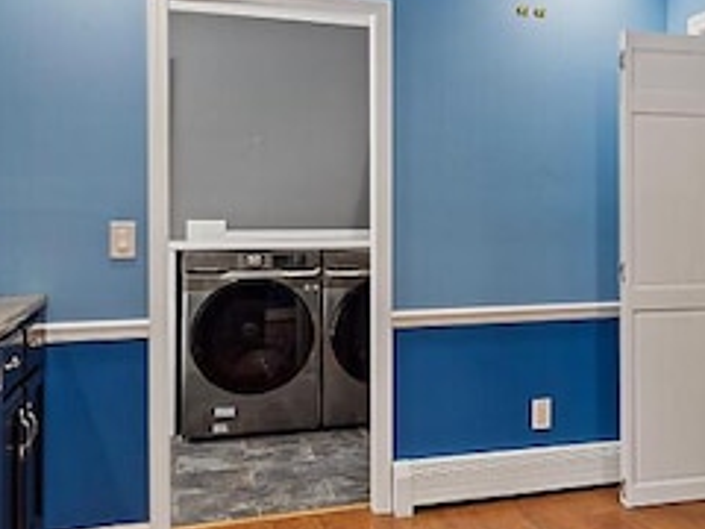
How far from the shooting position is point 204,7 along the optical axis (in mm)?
3831

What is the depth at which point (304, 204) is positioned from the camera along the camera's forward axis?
18.9 ft

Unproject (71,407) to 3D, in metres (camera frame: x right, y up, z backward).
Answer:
(-0.94, -0.49, -3.70)

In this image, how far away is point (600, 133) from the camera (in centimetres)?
403

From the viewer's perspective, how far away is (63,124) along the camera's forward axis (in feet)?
12.0

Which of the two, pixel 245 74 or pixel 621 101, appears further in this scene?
pixel 245 74

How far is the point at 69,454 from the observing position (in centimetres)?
371

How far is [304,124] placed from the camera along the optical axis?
5.76m

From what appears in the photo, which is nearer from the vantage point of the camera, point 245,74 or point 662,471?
point 662,471

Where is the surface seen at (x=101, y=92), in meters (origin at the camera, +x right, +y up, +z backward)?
(-0.86, 0.62, -3.67)

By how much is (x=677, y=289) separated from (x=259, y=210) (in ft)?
9.04

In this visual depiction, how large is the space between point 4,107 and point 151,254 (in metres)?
0.70

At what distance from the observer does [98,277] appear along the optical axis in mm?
3702

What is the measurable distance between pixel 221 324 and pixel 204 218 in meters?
0.81

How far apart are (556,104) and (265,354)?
2.11m

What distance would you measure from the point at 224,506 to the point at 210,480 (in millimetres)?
407

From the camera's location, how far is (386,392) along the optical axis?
3903 mm

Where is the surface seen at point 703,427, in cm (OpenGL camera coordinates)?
(144, -68, -375)

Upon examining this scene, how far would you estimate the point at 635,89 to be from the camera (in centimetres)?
364

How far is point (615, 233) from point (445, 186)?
81 cm
